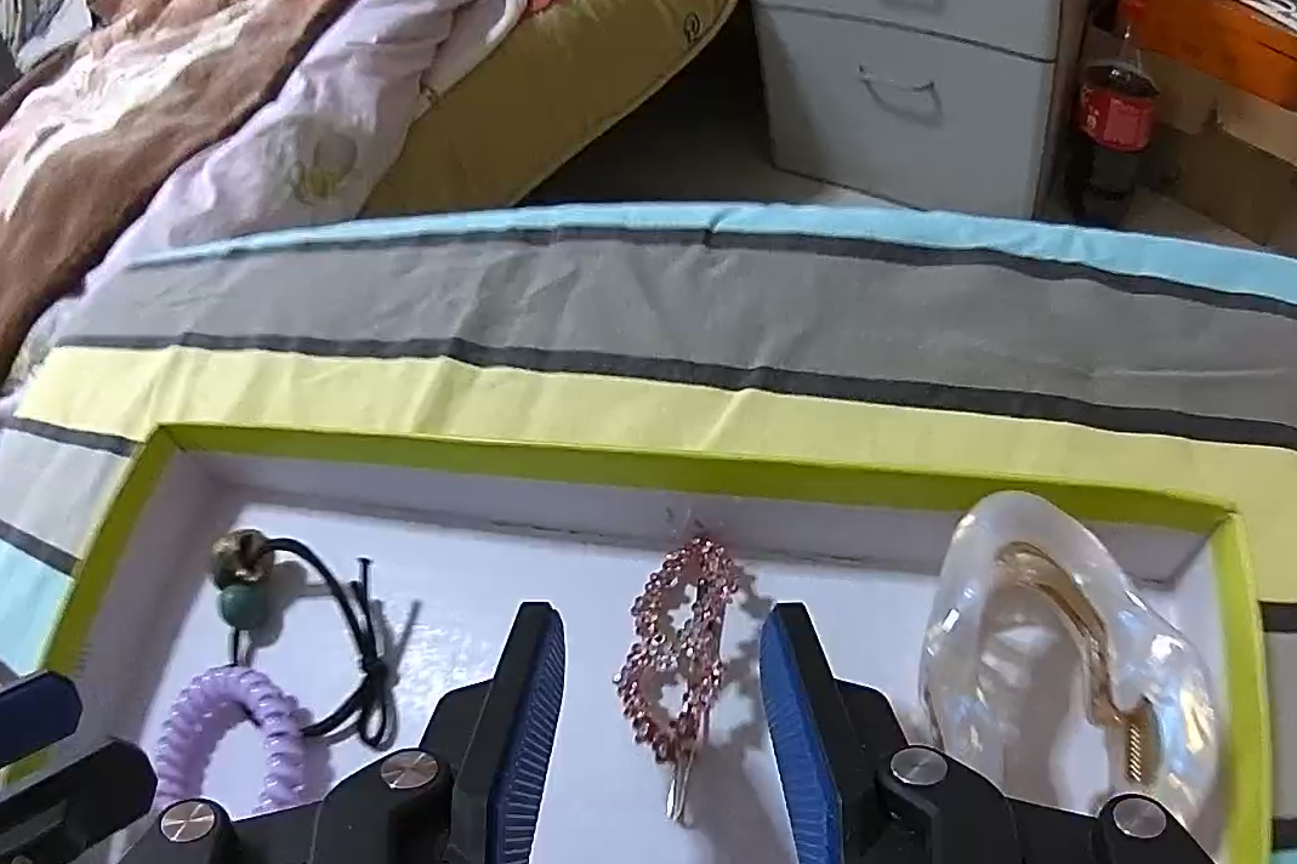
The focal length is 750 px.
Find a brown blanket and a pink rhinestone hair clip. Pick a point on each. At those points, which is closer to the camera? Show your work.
Brown blanket: at (176, 111), depth ≈ 60.7 cm
Pink rhinestone hair clip: at (680, 669), depth ≈ 14.3 cm
Depths: 14.3 < 60.7
Answer: pink rhinestone hair clip
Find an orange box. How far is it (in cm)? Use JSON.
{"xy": [1219, 38], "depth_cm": 62.9}
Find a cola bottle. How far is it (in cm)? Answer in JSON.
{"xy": [1110, 123], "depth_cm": 71.6}
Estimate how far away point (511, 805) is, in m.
0.078
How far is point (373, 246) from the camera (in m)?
0.264
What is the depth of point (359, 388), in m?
0.222
